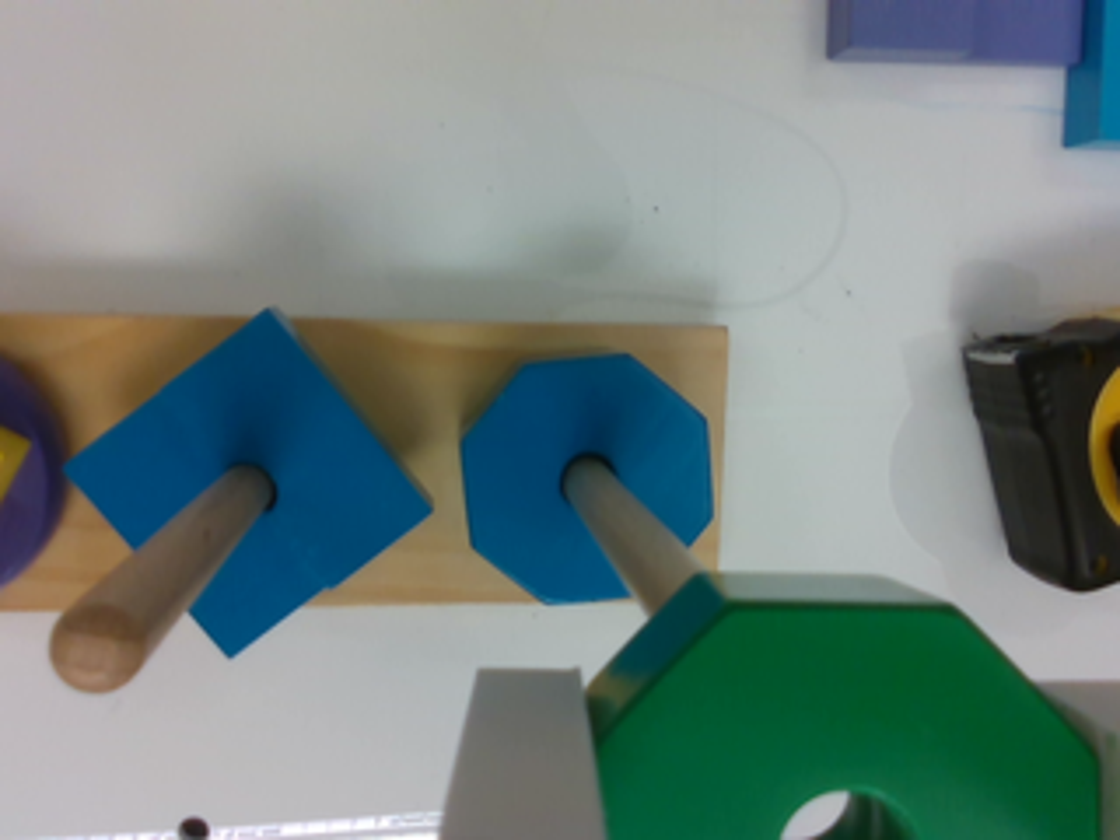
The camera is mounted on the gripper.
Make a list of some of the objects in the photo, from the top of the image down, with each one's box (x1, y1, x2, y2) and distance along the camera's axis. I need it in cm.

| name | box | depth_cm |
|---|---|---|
| blue block | [66, 312, 430, 654] | 27.8 |
| wooden peg board | [0, 315, 728, 609] | 32.0 |
| black tape measure | [962, 318, 1120, 592] | 31.4 |
| blue octagonal block | [462, 354, 714, 606] | 29.7 |
| purple round block | [0, 360, 66, 588] | 29.6 |
| yellow block | [0, 427, 32, 500] | 28.7 |

